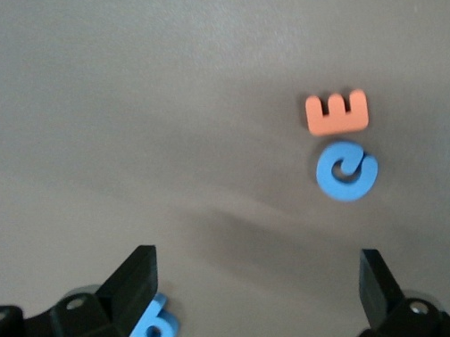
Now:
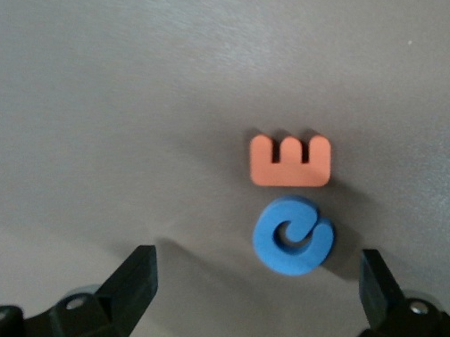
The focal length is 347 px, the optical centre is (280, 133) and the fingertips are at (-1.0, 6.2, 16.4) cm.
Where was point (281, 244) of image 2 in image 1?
[338, 177]
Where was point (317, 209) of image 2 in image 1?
[362, 147]
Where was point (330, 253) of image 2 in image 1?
[376, 181]
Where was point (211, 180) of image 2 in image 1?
[277, 136]
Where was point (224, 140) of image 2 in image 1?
[282, 104]
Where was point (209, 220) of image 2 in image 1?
[280, 166]
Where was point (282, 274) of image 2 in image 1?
[341, 200]
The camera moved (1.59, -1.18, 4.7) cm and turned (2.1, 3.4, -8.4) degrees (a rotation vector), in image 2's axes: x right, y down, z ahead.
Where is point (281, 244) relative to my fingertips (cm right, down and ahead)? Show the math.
In image 1: (338, 177)
Lens distortion: small
Corrected for the turn = (338, 177) rotated by (-2.1, -3.4, 8.4) degrees = (309, 196)
Disparity in y = 196 - 244 = -48 px
Pixels from centre = 196 - 133 = 63 px
Depth = (focal length × move down - pixels from centre × move ahead) / disparity = (347 × (-1.18) - 63 × 4.7) / (-48) = (-409.46 - 296.1) / (-48) = -705.56 / (-48) = 14.7 cm
Right of the camera = (x - centre x) × depth / focal length = (281 - 280) × 14.7 / 347 = 0.0 cm
Down from the camera = (y - centre y) × depth / focal length = (244 - 133) × 14.7 / 347 = 4.7 cm
From the fingertips = (right, down, depth) - fingertips = (0.0, 4.7, 14.7) - (-1.0, 6.2, 16.4) = (1.0, -1.5, -1.7) cm
If I closed now, would that point be between the fingertips? maybe
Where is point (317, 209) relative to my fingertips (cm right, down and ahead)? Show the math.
In image 1: (362, 147)
Lens distortion: small
Corrected for the turn = (362, 147) rotated by (-2.1, -3.4, 8.4) degrees = (337, 170)
Disparity in y = 170 - 209 = -39 px
Pixels from centre = 170 - 133 = 37 px
Depth = (focal length × move down - pixels from centre × move ahead) / disparity = (347 × (-1.18) - 37 × 4.7) / (-39) = (-409.46 - 173.9) / (-39) = -583.36 / (-39) = 15.0 cm
Right of the camera = (x - centre x) × depth / focal length = (317 - 280) × 15.0 / 347 = 1.6 cm
Down from the camera = (y - centre y) × depth / focal length = (209 - 133) × 15.0 / 347 = 3.3 cm
From the fingertips = (right, down, depth) - fingertips = (1.6, 3.3, 15.0) - (-1.0, 6.2, 16.4) = (2.6, -2.9, -1.4) cm
If I closed now, would that point be between the fingertips? no
